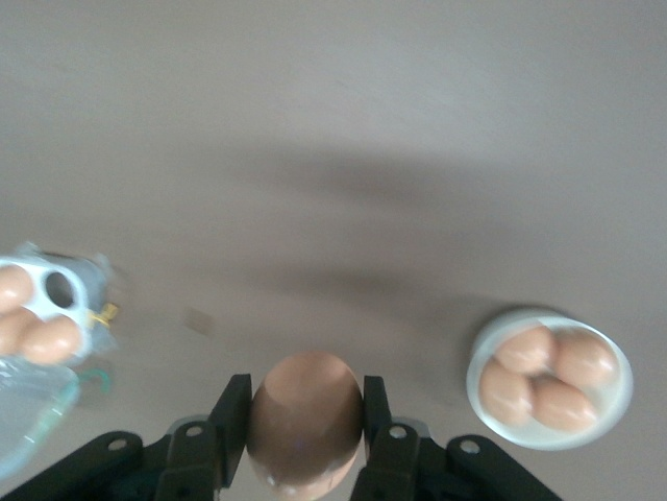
The egg at <304, 430> has a depth from the camera of 13.2 centimetres.
As far as I can tell, the point at <204, 404> is 43.2 centimetres from the camera.
The distance from the camera to the point at <614, 25> is 28.8 centimetres.
The point at <400, 312> is at a depth of 37.1 centimetres.
The depth of the point at <161, 121> is 35.3 centimetres.
